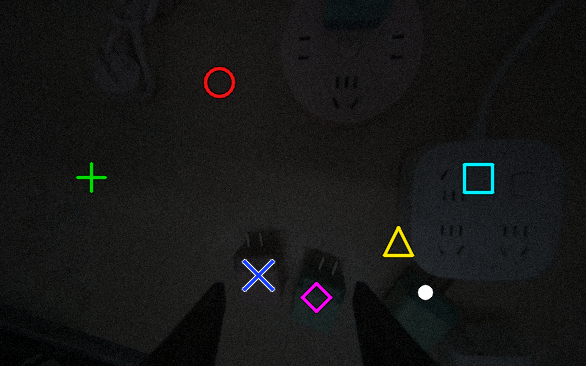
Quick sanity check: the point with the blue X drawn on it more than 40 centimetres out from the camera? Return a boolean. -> false
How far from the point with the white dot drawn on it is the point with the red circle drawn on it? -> ~24.7 centimetres
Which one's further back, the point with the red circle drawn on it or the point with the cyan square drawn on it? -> the point with the red circle drawn on it
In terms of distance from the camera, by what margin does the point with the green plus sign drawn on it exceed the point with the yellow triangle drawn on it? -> ~3.8 centimetres
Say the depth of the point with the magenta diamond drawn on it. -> ~17.7 centimetres
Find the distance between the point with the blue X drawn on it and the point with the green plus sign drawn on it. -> ~21.2 centimetres
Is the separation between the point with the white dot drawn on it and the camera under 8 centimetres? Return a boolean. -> false
